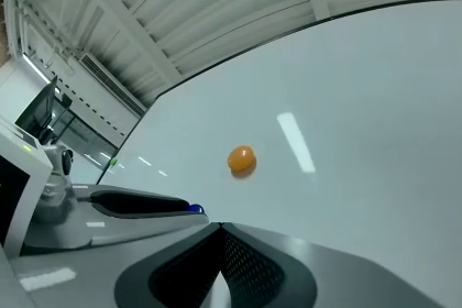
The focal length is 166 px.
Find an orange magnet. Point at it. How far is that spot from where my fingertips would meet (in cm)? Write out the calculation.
Where the fingertips would meet: at (213, 221), depth ≈ 10.7 cm
Orange magnet: at (240, 159), depth ≈ 16.2 cm
Ahead = object depth - fingertip depth = 16.2 - 10.7 = 5.5 cm
Right of the fingertips ≈ 2.3 cm
Down from the fingertips ≈ -3.7 cm
Straight-line distance = sqrt(ahead^2 + right^2 + down^2) = sqrt(5.5^2 + 2.3^2 + (-3.7)^2) = 7.0 cm
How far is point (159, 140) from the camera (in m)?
0.339
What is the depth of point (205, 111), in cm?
29.5
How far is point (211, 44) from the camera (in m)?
1.526
